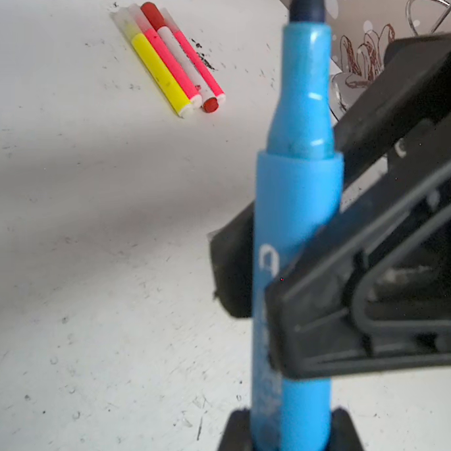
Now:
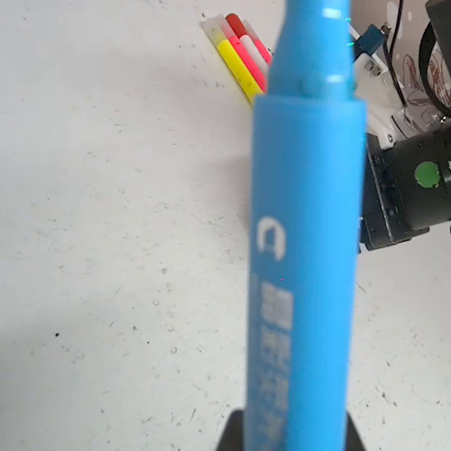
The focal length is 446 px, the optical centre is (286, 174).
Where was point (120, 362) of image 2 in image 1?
[8, 443]
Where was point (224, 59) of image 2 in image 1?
[140, 56]
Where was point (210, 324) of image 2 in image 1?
[121, 374]
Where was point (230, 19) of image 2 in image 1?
[146, 9]
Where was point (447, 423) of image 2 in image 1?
[384, 435]
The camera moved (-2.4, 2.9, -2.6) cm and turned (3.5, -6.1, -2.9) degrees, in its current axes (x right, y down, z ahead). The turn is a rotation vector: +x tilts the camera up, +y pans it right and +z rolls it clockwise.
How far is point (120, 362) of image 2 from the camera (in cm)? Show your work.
Match in image 1: (8, 443)
Lens distortion: small, but non-square pixels can throw off triangulation
Estimated depth ≈ 23.6 cm
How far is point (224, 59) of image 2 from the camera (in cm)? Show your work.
Match in image 1: (140, 56)
Lens distortion: small, but non-square pixels can throw off triangulation
Estimated depth ≈ 48.1 cm
